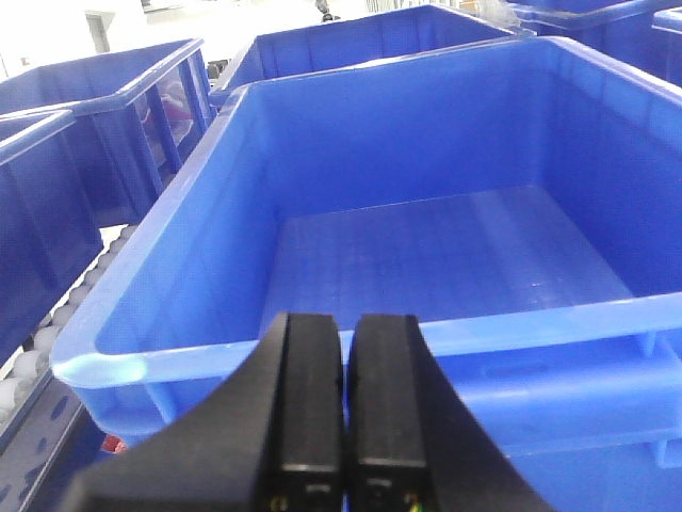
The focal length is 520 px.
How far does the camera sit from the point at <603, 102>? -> I'd say 40.0 centimeters.
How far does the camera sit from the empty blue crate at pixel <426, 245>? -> I'd say 50.8 centimeters.
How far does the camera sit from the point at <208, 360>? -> I'd say 17.6 centimeters.
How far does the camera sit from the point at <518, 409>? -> I'd say 16.9 centimeters.
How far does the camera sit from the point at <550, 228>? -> I'd say 49.1 centimeters.
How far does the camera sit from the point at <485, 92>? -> I'd say 53.1 centimeters.
